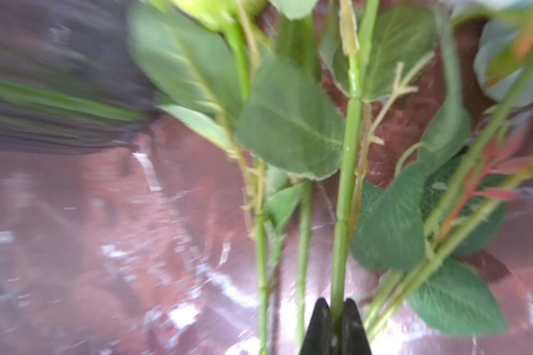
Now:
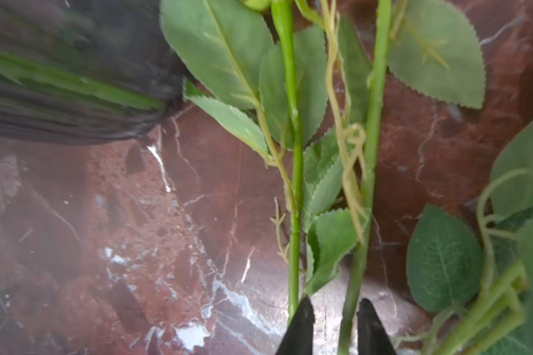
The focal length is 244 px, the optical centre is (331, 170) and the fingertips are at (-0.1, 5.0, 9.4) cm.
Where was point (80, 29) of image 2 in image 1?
[71, 60]
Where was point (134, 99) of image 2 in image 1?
[118, 112]
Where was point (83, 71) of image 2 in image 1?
[75, 93]
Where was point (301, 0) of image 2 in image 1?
[246, 22]
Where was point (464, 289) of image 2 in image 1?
[396, 248]
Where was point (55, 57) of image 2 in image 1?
[51, 83]
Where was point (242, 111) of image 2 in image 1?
[205, 115]
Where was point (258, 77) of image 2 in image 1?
[216, 85]
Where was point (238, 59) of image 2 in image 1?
[200, 72]
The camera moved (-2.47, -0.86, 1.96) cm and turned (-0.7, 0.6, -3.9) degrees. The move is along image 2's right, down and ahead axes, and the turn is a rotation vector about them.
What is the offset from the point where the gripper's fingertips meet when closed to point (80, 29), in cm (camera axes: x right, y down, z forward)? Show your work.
Same point in image 1: (71, 60)
Lens distortion: small
Corrected for the turn = (71, 60) rotated by (0.7, -0.6, 3.9) degrees = (72, 37)
Disparity in x = 72 - 80 = -8 px, too small to triangulate
Depth: about 8.2 cm
Right of the camera: about -8.5 cm
Down from the camera: about -4.5 cm
Offset = (right, down, depth) - fingertips = (-8.5, -4.5, 8.2) - (-0.1, 5.0, 9.4) = (-8.4, -9.5, -1.2) cm
Between the fingers? no
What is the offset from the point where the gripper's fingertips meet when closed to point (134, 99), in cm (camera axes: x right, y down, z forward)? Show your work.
Same point in image 1: (118, 112)
Lens distortion: small
Corrected for the turn = (118, 112) rotated by (0.7, -0.6, 3.9) degrees = (117, 94)
Disparity in x = 117 - 134 = -17 px
Pixels from centre = 117 - 331 = -214 px
Depth = (focal length * move right - pixels from centre * move ahead) / disparity = (244 * (-2.47) - (-214) * 1.96) / (-17) = (-602.68 - (-419.44)) / (-17) = -183.24 / (-17) = 10.8 cm
Right of the camera: about -8.8 cm
Down from the camera: about -3.0 cm
Offset = (right, down, depth) - fingertips = (-8.8, -3.0, 10.8) - (-0.1, 5.0, 9.4) = (-8.7, -8.0, 1.4) cm
Between the fingers? no
